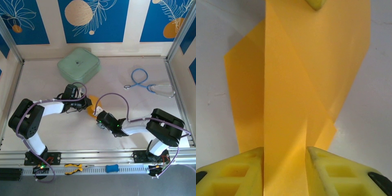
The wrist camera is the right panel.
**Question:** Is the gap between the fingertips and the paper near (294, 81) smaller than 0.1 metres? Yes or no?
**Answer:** Yes.

